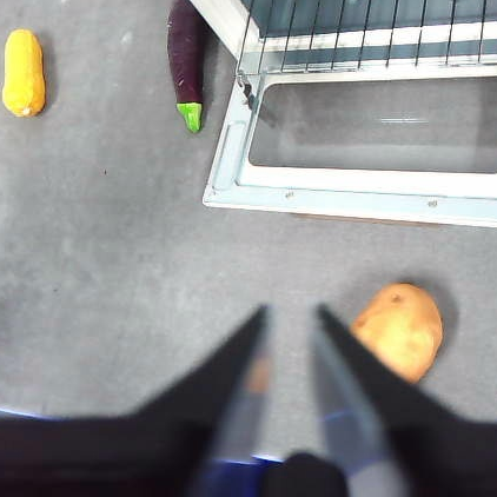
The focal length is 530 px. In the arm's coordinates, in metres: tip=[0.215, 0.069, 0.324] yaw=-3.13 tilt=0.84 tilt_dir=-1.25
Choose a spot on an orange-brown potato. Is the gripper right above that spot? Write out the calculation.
Orange-brown potato: pixel (398, 326)
Where the gripper would land: (425, 404)
Error right in the image ≈ -0.007 m
Error up in the image ≈ 0.048 m
Image right, in the arm's axes = (cos(yaw), sin(yaw)) = (cos(-3.13), sin(-3.13)) = (-1.000, -0.012)
Image up, in the arm's axes = (-sin(yaw), cos(yaw)) = (0.012, -1.000)
Move = error right * image right + error up * image up = -0.007 * (-1.000, -0.012) + 0.048 * (0.012, -1.000) = (0.008, -0.048) m
Target = tip + move = (0.215, 0.069) + (0.008, -0.048) = (0.223, 0.021) m
Length of the move = sqrt(0.008^2 + (-0.048)^2) = 0.049 m
Lined up (within 0.02 m)? 0.049 >= 0.02, so no
